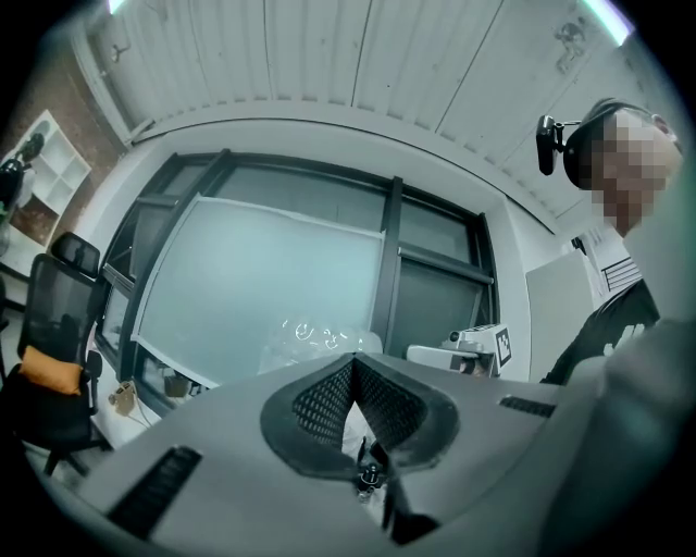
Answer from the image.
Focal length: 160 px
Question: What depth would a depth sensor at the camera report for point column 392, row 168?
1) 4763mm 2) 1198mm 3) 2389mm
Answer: 2

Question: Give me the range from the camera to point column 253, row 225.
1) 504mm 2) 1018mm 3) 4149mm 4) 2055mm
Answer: 2

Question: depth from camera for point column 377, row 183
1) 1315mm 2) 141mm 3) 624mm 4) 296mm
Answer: 1

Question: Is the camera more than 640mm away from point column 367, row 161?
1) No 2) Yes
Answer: 2

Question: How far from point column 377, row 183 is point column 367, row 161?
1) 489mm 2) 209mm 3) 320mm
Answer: 2

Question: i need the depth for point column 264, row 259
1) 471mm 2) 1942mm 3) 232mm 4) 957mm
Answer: 4

